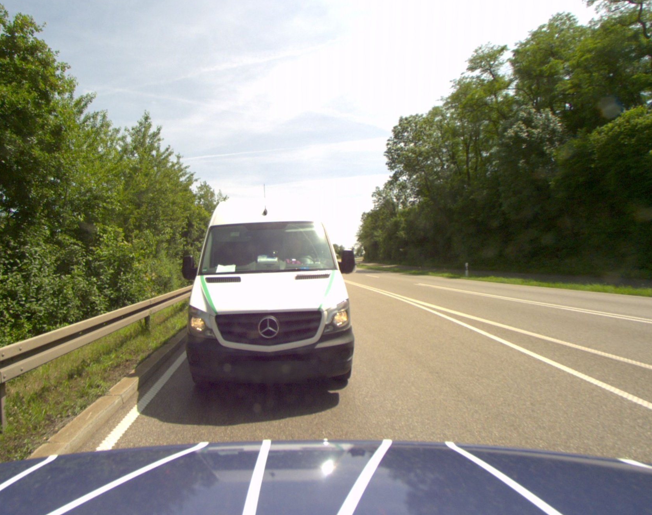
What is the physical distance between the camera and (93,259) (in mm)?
8983

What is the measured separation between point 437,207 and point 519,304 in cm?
3282

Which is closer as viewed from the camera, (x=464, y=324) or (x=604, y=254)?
(x=464, y=324)

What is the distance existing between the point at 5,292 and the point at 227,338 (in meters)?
5.07

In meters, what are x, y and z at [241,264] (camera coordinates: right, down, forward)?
(-1.36, 0.11, 5.39)

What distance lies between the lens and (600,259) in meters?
26.7

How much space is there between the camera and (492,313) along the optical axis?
1165 cm

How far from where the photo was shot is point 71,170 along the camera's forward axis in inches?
277

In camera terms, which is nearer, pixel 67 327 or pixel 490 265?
pixel 67 327

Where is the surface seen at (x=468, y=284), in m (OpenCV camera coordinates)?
(8.23, 1.68, 23.18)

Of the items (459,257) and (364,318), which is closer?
(364,318)

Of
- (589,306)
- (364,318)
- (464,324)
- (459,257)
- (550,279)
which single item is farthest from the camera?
(459,257)

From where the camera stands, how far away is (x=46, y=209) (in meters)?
7.58

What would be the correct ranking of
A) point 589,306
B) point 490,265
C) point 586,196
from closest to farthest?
point 589,306 < point 586,196 < point 490,265

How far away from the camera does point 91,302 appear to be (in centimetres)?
833

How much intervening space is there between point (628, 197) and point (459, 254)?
65.6ft

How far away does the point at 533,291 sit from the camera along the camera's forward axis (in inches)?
711

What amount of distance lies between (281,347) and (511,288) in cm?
1865

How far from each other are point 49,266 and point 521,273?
32.3 metres

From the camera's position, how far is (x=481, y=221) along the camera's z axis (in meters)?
34.2

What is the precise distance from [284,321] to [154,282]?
10888 mm

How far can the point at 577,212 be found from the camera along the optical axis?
98.4 ft

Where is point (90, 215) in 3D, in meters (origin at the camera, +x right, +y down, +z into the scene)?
(-7.01, -1.23, 9.55)
